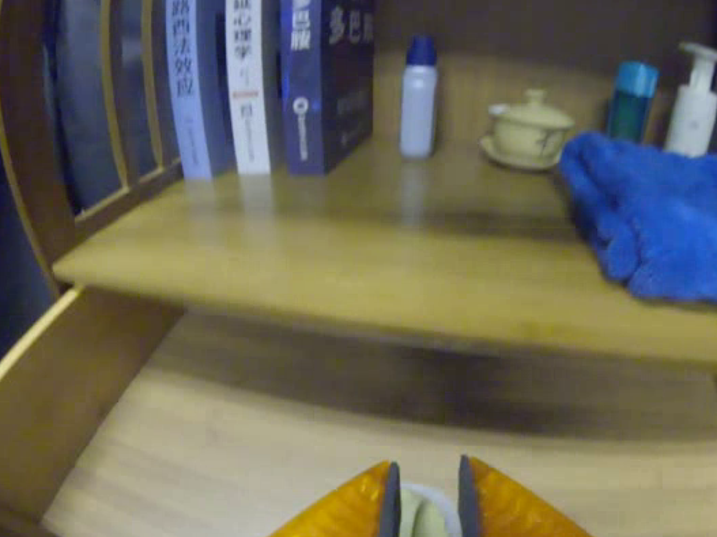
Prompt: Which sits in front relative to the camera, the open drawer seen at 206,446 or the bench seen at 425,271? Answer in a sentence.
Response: Of the open drawer seen at 206,446 and the bench seen at 425,271, the camera is closer to the bench.

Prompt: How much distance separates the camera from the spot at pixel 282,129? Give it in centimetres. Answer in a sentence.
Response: The estimated depth of the spot at pixel 282,129 from the camera is 38.7 cm.

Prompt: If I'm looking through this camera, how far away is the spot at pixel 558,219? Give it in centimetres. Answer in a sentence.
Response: Along the camera's viewing axis, the spot at pixel 558,219 is 29.7 cm out.

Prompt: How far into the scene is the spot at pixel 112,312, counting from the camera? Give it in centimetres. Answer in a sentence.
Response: The estimated depth of the spot at pixel 112,312 from the camera is 30.8 cm.

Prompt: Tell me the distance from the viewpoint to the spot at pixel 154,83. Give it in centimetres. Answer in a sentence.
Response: The spot at pixel 154,83 sits 32.9 cm from the camera.

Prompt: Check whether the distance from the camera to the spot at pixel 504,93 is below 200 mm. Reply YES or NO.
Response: NO

